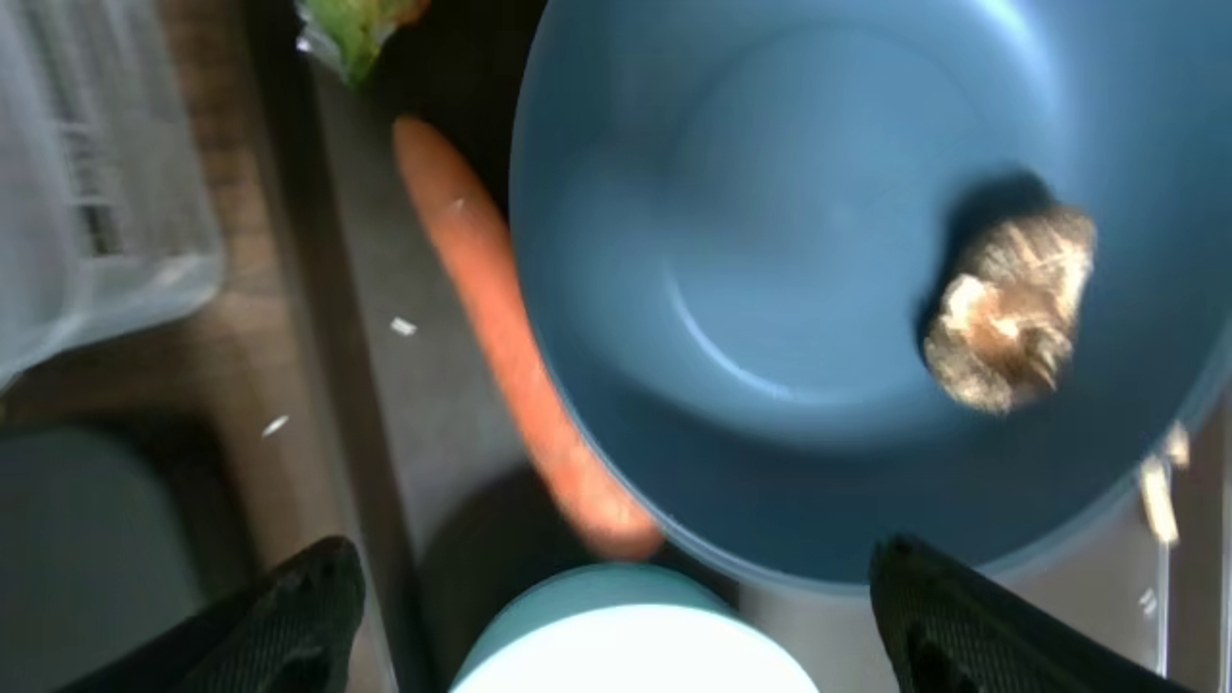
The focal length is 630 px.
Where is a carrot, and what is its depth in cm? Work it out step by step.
Position in the image: (468, 231)
Endpoints: (406, 118), (628, 559)
Size in the image = √((628 − 406)² + (559 − 118)²) = 494 px
Actual size ≈ 13.7 cm
Depth = focal length × actual size / size in the image = 630 × 13.7 / 494 = 17.5 cm
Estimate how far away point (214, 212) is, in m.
0.17
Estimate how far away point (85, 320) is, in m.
0.11
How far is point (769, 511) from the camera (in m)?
0.18
